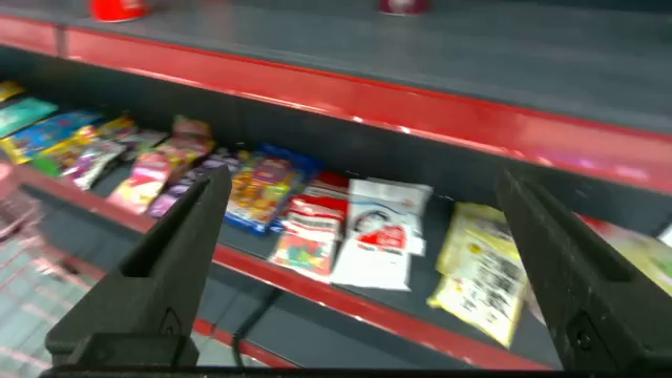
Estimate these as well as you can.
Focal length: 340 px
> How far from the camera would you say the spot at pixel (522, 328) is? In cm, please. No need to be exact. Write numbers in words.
Fifty-eight centimetres
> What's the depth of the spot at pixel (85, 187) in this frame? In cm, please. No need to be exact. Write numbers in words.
Eighty-two centimetres
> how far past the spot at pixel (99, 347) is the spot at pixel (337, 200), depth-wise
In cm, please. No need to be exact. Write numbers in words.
Sixty-six centimetres
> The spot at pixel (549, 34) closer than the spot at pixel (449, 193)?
Yes
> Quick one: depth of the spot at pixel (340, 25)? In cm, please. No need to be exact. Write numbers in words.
Forty-four centimetres
